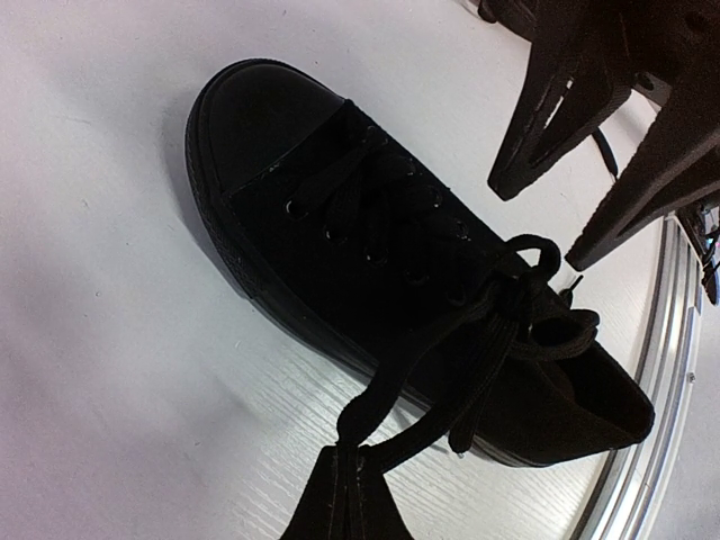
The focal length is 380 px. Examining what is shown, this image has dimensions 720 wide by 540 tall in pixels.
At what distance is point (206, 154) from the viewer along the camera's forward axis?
0.13 m

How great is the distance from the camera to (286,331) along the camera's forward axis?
0.16 metres

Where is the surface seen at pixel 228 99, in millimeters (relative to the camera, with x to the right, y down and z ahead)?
(-47, -63, 134)

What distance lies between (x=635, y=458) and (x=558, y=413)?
6.59 inches

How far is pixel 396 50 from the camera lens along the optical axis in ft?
0.77

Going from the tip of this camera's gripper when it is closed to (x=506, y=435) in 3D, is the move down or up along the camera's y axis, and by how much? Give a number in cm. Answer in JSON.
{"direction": "down", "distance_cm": 2.2}

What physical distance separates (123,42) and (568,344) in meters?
0.26

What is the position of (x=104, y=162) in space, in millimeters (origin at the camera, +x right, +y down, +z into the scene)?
(-113, -46, 146)

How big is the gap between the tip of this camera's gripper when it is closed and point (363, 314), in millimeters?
55

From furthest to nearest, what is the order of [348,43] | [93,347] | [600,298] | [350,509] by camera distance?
[600,298], [348,43], [93,347], [350,509]

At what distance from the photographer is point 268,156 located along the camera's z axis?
133 millimetres

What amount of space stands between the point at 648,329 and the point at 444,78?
273 millimetres

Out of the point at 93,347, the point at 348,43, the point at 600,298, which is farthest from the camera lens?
the point at 600,298

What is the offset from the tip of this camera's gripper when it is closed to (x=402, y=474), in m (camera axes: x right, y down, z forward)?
(0.023, 0.045, 0.063)

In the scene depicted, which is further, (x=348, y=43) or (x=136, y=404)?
(x=348, y=43)

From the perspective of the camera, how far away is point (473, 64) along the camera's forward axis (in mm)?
265

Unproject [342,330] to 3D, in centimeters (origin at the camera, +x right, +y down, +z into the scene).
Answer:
(-0.3, 2.4, 13.6)

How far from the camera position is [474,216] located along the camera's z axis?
0.503ft

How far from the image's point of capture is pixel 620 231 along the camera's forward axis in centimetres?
8.8

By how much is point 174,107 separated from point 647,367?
1.242ft

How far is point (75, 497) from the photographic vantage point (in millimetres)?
104

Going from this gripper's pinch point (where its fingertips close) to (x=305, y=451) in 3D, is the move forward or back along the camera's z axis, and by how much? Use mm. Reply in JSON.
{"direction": "forward", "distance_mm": 51}

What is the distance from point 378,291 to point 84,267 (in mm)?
120

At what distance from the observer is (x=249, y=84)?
13.7 centimetres

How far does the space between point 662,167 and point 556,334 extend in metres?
0.08

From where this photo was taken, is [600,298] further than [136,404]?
Yes

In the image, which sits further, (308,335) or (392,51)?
(392,51)
